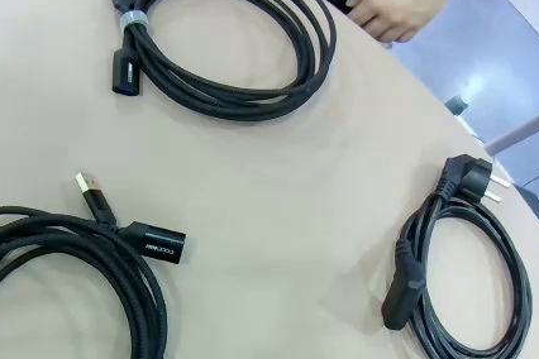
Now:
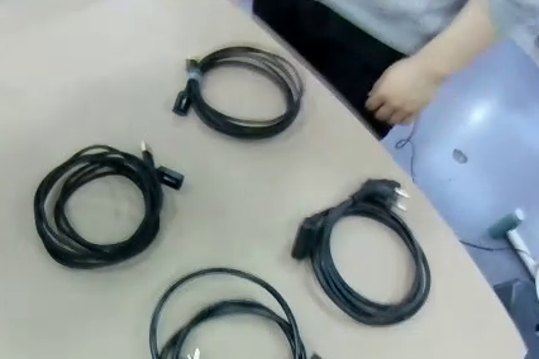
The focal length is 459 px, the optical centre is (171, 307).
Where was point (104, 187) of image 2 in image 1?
[31, 286]
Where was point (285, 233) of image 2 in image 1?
[364, 282]
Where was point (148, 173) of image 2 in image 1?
[114, 245]
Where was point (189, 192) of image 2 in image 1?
[194, 249]
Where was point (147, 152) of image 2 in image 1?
[92, 191]
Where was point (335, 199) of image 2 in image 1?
[410, 199]
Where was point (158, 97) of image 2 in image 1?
[81, 68]
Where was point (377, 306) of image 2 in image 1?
[488, 357]
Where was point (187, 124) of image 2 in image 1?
[146, 107]
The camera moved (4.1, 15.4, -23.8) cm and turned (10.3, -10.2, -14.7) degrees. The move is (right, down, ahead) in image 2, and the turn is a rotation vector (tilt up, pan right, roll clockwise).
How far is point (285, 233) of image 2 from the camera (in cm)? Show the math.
In image 1: (364, 282)
Lens distortion: too large to triangulate
Depth by eye ≈ 49.3 cm
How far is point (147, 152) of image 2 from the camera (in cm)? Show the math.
In image 1: (92, 191)
Lens distortion: too large to triangulate
Depth by eye ≈ 49.9 cm
